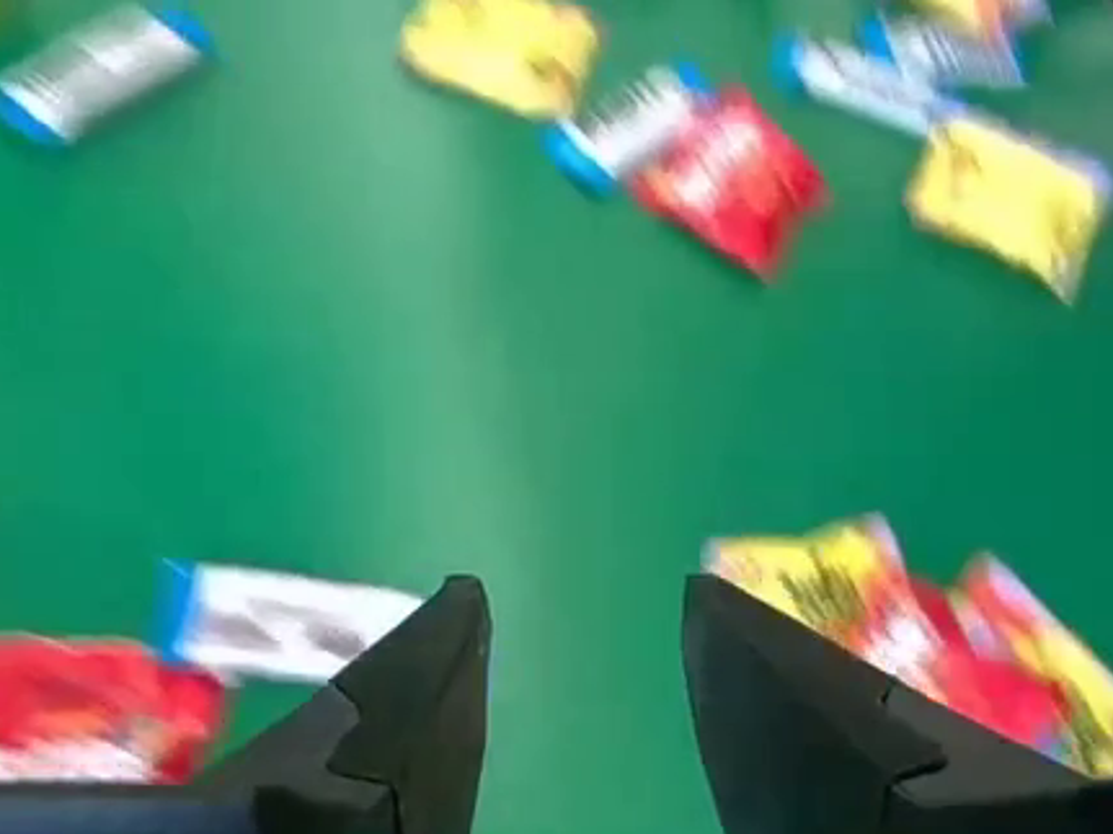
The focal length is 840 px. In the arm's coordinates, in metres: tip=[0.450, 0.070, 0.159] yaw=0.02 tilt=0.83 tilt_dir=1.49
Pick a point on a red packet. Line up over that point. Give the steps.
Red packet: pixel (50, 711)
Going straight down, the gripper lands at: (495, 780)
Offset right in the image ≈ -0.132 m
Offset up in the image ≈ 0.016 m
Image right, in the arm's axes = (cos(yaw), sin(yaw)) = (cos(0.02), sin(0.02)) = (1.000, 0.020)
Image up, in the arm's axes = (-sin(yaw), cos(yaw)) = (-0.020, 1.000)
Move = offset right · image right + offset up · image up = -0.132 · (1.000, 0.020) + 0.016 · (-0.020, 1.000) = (-0.132, 0.013) m
Target = tip + move = (0.450, 0.070) + (-0.132, 0.013) = (0.318, 0.083) m
Distance to move = √((-0.132)² + 0.013²) = 0.133 m
Lined up already (within 0.02 m)? 0.133 ≥ 0.02, so no
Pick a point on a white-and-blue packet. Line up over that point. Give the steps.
White-and-blue packet: pixel (282, 620)
Going straight down, the gripper lands at: (495, 780)
Offset right in the image ≈ -0.068 m
Offset up in the image ≈ 0.045 m
Image right, in the arm's axes = (cos(yaw), sin(yaw)) = (cos(0.02), sin(0.02)) = (1.000, 0.020)
Image up, in the arm's axes = (-sin(yaw), cos(yaw)) = (-0.020, 1.000)
Move = offset right · image right + offset up · image up = -0.068 · (1.000, 0.020) + 0.045 · (-0.020, 1.000) = (-0.069, 0.044) m
Target = tip + move = (0.450, 0.070) + (-0.069, 0.044) = (0.381, 0.114) m
Distance to move = √((-0.069)² + 0.044²) = 0.082 m
Lined up already (within 0.02 m)? 0.082 ≥ 0.02, so no
